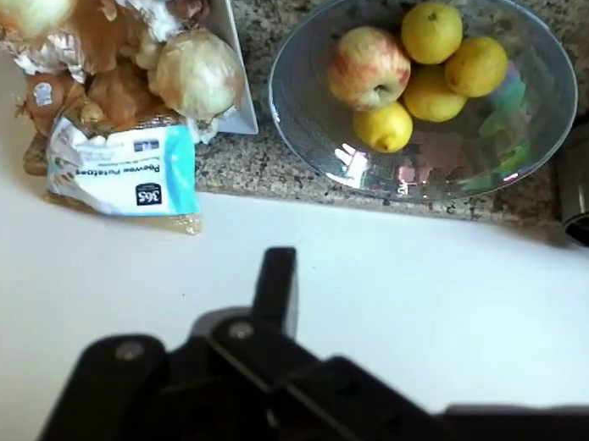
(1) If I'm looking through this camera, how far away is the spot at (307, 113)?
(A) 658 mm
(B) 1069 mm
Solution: A
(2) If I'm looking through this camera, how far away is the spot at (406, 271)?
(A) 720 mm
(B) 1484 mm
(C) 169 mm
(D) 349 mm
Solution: A
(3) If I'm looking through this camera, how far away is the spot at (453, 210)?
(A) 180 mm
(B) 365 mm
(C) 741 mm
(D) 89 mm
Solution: C
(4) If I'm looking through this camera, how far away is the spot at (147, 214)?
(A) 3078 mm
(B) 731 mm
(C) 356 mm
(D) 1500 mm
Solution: B
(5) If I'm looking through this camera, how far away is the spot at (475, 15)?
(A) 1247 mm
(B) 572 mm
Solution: B
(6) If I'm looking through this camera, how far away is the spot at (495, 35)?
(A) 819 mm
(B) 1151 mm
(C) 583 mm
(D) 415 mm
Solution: C
